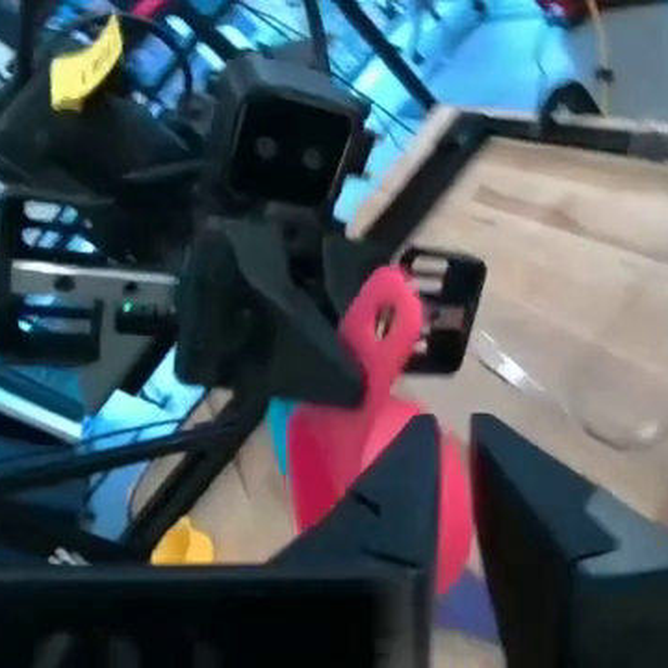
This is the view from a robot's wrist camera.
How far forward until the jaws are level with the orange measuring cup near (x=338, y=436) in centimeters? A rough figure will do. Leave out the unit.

6

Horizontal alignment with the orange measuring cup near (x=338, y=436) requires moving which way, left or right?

left

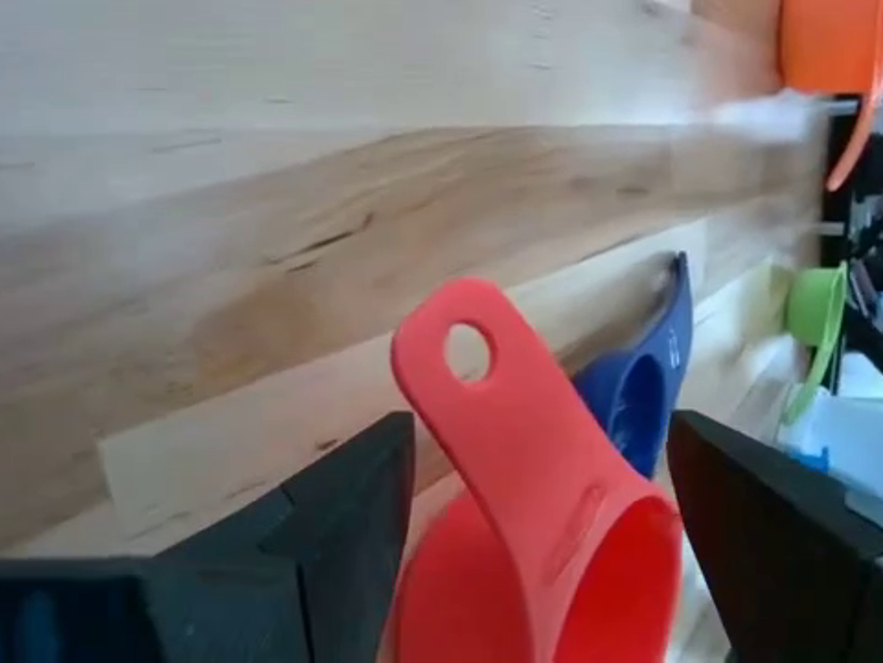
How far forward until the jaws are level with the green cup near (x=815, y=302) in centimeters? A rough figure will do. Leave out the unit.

34

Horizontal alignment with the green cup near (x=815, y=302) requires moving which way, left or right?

right

